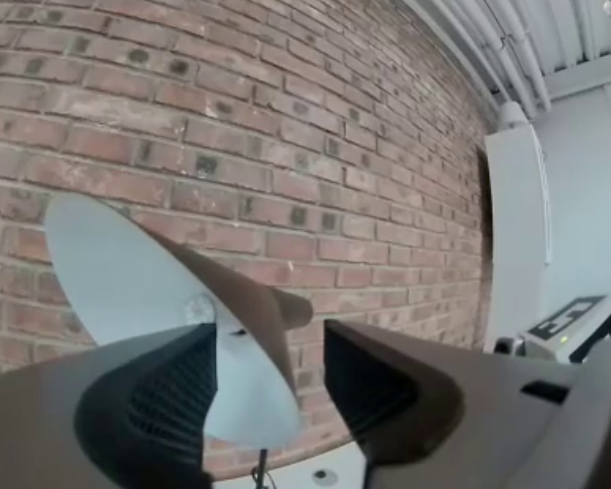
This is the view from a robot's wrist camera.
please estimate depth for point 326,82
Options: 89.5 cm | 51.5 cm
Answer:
51.5 cm
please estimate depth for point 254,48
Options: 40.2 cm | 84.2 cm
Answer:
40.2 cm
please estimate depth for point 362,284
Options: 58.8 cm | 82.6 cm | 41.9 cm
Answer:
58.8 cm
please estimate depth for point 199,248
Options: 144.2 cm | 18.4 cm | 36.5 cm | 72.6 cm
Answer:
36.5 cm
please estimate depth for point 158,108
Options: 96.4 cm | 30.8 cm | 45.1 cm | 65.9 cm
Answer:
30.8 cm
